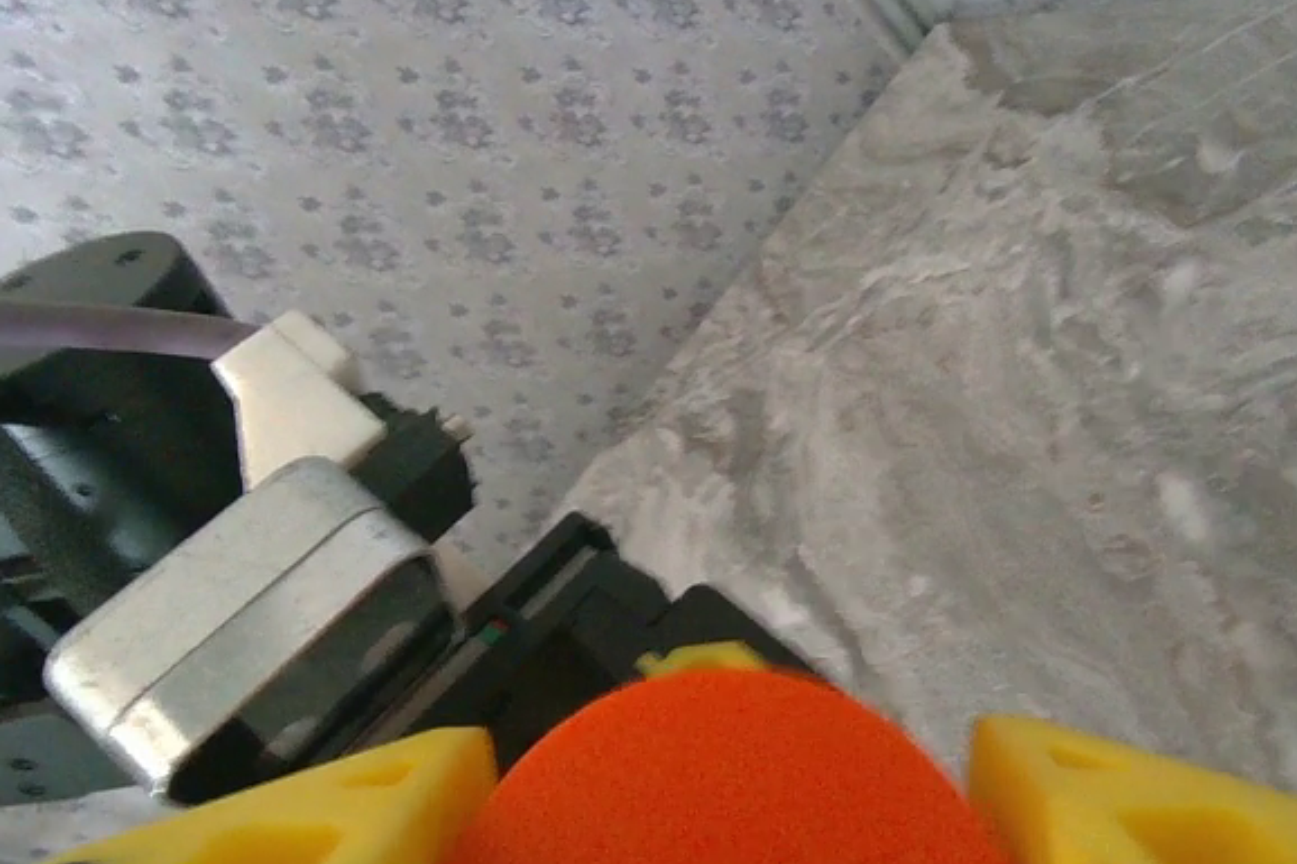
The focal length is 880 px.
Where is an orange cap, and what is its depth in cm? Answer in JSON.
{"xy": [714, 817], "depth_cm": 7.1}
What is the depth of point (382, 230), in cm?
65.3
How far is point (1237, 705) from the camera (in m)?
0.266
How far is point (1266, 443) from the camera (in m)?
0.304
